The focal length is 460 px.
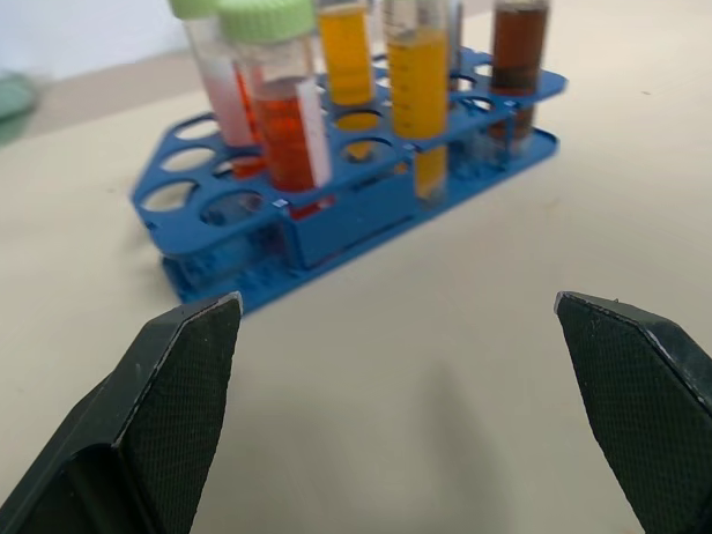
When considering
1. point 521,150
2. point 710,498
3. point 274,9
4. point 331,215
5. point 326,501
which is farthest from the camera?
point 521,150

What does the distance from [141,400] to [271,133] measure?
0.150m

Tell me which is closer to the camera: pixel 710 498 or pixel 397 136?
pixel 710 498

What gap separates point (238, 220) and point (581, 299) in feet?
0.513

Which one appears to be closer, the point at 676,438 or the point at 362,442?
the point at 676,438

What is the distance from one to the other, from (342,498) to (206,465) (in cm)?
6.4

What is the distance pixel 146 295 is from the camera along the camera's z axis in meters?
0.223

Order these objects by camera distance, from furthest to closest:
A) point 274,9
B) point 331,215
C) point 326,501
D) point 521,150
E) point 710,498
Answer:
point 521,150 → point 331,215 → point 274,9 → point 326,501 → point 710,498

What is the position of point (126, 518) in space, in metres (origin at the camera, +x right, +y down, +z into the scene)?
(-0.031, 0.034, 0.060)

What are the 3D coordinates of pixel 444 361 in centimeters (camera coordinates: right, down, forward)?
(3.2, 3.4, 16.6)

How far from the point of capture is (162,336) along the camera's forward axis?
0.236ft

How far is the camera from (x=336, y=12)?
24.5 centimetres

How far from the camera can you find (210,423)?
0.267 feet

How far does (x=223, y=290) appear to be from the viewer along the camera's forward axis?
0.698 ft

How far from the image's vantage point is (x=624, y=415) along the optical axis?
76mm

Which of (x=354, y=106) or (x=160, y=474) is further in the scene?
(x=354, y=106)

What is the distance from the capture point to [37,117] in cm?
45.8

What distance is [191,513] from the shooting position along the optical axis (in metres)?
0.071

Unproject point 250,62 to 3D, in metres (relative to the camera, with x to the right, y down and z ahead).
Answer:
(-0.040, -0.077, 0.172)

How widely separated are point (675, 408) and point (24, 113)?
586 mm

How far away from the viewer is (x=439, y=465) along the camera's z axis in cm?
13.5
